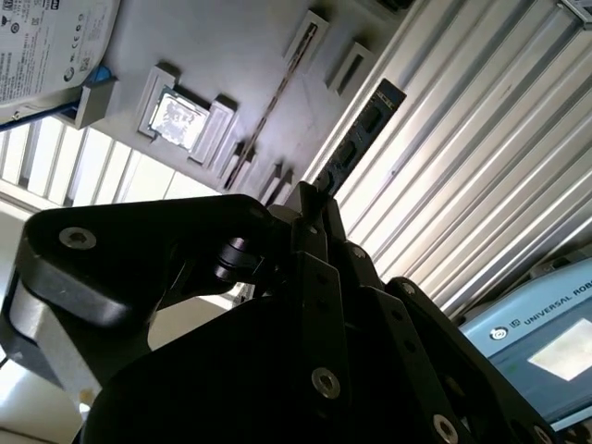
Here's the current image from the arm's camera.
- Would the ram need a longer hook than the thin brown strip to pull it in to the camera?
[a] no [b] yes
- [a]
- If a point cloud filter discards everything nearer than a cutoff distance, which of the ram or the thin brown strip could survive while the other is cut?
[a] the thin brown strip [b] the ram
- [a]
